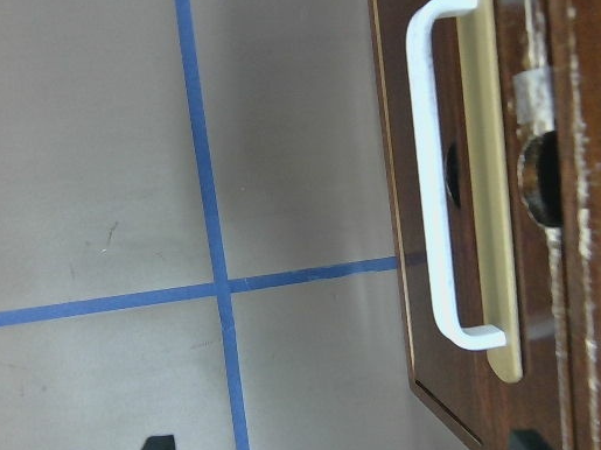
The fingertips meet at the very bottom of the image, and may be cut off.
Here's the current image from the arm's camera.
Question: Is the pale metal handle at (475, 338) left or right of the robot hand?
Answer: Right, judging by the image.

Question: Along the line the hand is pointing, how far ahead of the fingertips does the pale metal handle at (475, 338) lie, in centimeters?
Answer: The pale metal handle at (475, 338) is 10.3 centimeters ahead.

